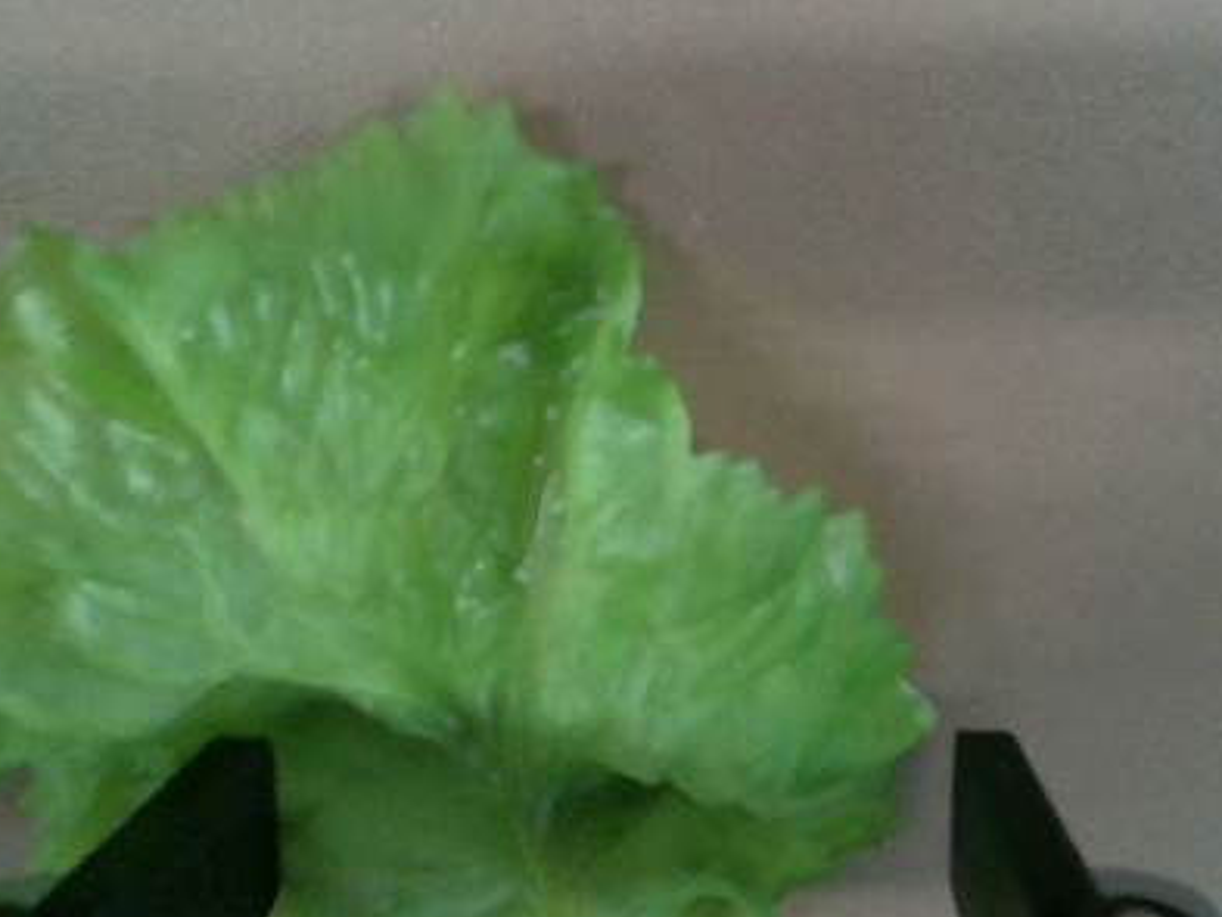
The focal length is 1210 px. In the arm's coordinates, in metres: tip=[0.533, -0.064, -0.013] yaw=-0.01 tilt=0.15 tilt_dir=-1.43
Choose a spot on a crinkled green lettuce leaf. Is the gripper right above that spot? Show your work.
Crinkled green lettuce leaf: at (356, 598)
Where the gripper would land: (625, 763)
Offset right in the picture ≈ -0.026 m
Offset up in the picture ≈ 0.040 m
Picture right, in the arm's axes = (cos(yaw), sin(yaw)) = (cos(-0.01), sin(-0.01)) = (1.000, -0.010)
Picture up, in the arm's axes = (-sin(yaw), cos(yaw)) = (0.010, 1.000)
Move = offset right × picture right + offset up × picture up = -0.026 × (1.000, -0.010) + 0.040 × (0.010, 1.000) = (-0.026, 0.040) m
Target = tip + move = (0.533, -0.064) + (-0.026, 0.040) = (0.507, -0.024) m
Distance to move = √((-0.026)² + 0.040²) = 0.048 m
Lined up (within 0.02 m)? 0.048 ≥ 0.02, so no
